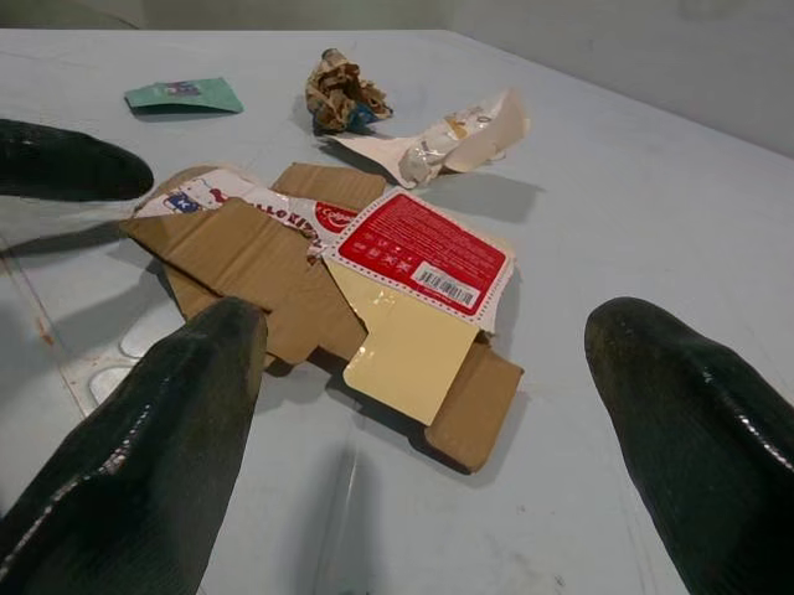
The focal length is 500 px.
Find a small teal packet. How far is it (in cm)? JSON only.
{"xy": [211, 93], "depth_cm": 43.0}
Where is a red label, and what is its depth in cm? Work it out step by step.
Location: (406, 242)
Opposite edges: (363, 220), (488, 289)
Apparent size = sqrt((488 - 363)**2 + (289 - 220)**2) = 143 px
Actual size ~ 7.4 cm
Depth = focal length * actual size / apparent size = 500 * 7.4 / 143 = 25.9 cm
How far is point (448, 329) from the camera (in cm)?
21.9
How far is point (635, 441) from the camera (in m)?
0.09
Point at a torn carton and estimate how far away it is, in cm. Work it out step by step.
Location: (230, 251)
Opposite edges: (145, 218), (504, 416)
Apparent size = sqrt((504 - 145)**2 + (416 - 218)**2) = 410 px
Actual size ~ 19.2 cm
Depth = focal length * actual size / apparent size = 500 * 19.2 / 410 = 23.4 cm
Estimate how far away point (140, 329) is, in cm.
21.9
